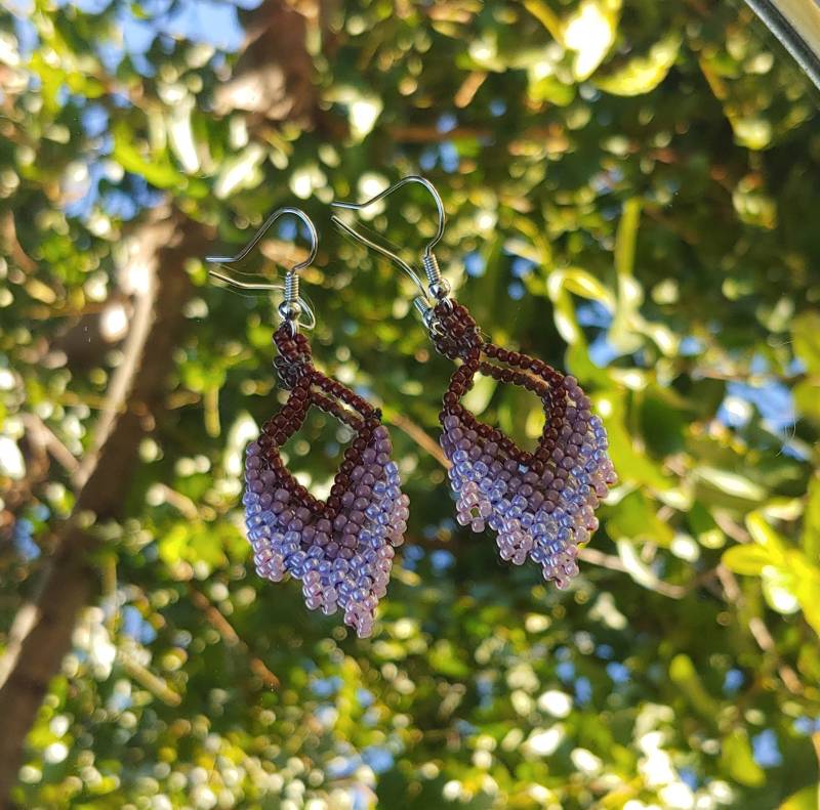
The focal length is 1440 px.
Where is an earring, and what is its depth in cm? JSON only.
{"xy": [357, 491], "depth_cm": 19.0}
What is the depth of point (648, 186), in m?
0.267
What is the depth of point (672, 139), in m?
0.268
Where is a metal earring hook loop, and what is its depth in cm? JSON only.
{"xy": [426, 256], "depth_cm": 21.9}
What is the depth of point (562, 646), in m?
0.277
